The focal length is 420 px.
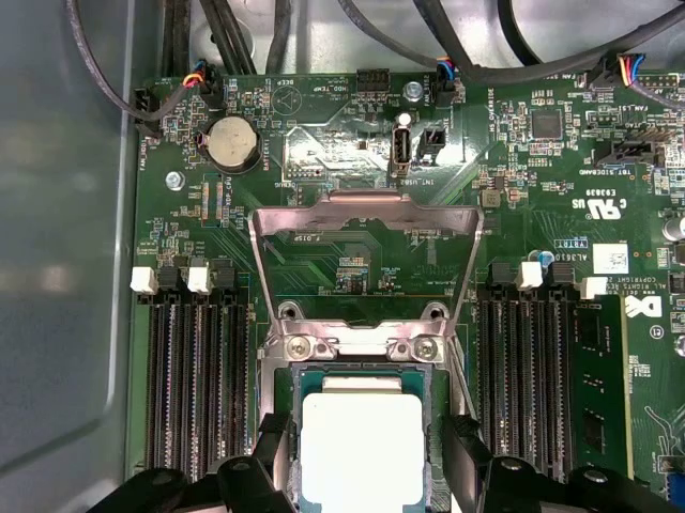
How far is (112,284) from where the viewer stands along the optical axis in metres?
0.158

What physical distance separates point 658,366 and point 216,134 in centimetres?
18.9

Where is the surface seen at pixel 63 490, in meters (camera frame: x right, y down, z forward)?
(-0.088, 0.072, 0.132)

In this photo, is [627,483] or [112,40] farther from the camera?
[112,40]

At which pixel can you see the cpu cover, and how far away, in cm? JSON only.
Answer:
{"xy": [364, 208], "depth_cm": 16.3}

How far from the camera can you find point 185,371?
16.0 cm

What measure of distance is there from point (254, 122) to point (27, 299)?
10.0 cm

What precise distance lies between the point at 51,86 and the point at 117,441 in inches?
4.91

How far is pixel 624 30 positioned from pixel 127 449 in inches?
10.48

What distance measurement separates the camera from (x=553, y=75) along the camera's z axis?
0.160m

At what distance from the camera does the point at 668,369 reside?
0.155 metres

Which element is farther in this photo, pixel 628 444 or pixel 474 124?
pixel 474 124

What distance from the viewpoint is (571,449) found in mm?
151

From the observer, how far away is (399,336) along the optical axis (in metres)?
0.155

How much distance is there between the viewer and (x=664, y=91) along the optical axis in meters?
0.164

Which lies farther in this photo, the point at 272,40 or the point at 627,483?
the point at 272,40

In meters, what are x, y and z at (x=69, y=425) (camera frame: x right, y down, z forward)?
(-0.087, 0.052, 0.134)

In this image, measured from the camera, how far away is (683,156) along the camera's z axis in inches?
6.36
